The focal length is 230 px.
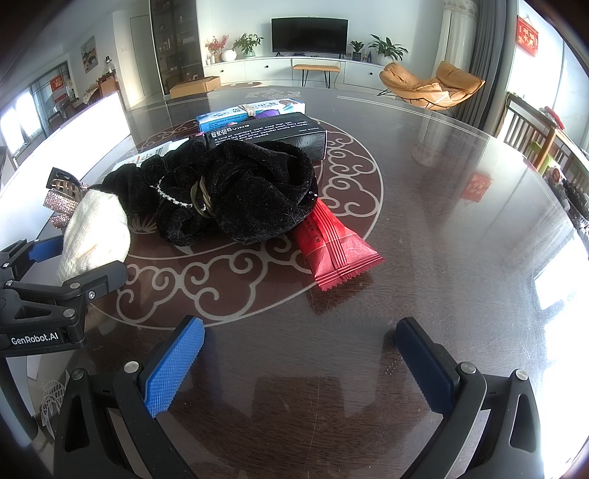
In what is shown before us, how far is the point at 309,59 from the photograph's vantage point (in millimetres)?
1880

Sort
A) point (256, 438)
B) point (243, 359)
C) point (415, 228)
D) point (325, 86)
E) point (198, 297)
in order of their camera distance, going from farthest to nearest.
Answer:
1. point (325, 86)
2. point (415, 228)
3. point (198, 297)
4. point (243, 359)
5. point (256, 438)

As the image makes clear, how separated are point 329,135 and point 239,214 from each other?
195 millimetres

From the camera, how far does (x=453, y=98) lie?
1.189 metres

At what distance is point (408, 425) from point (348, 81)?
2.865 meters

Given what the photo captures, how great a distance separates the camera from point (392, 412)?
0.285ft

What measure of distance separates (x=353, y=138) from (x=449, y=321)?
22.7cm

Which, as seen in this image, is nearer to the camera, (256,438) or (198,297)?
(256,438)

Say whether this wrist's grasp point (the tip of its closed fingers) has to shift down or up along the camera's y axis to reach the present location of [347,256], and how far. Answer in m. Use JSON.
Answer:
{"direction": "up", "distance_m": 0.035}

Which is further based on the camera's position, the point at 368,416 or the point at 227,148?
the point at 227,148

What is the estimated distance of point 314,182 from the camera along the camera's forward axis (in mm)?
118

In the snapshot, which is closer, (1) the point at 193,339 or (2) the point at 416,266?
(1) the point at 193,339

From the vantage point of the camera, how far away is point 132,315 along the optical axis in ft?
0.380

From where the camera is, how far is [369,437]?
0.263ft

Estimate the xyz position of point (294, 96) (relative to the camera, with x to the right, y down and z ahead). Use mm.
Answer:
(-7, -300, 361)

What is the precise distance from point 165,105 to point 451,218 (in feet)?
2.126

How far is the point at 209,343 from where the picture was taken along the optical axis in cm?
11.0

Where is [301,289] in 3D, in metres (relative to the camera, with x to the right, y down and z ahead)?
(0.002, 0.021, 0.130)

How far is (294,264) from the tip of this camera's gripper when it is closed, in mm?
32

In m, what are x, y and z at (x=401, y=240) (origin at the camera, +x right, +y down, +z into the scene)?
(0.075, -0.009, 0.153)

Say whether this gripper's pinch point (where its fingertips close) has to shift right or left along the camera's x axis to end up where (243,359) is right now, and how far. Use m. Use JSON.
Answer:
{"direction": "left", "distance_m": 0.029}

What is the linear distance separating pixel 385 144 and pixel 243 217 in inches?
8.63

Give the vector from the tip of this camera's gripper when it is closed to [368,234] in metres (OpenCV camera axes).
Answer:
(0.049, -0.050, 0.026)

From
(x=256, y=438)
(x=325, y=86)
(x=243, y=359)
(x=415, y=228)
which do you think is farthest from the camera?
(x=325, y=86)

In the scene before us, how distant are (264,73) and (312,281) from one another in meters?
2.997

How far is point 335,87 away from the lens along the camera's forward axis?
2101 millimetres

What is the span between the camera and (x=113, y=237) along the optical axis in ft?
0.371
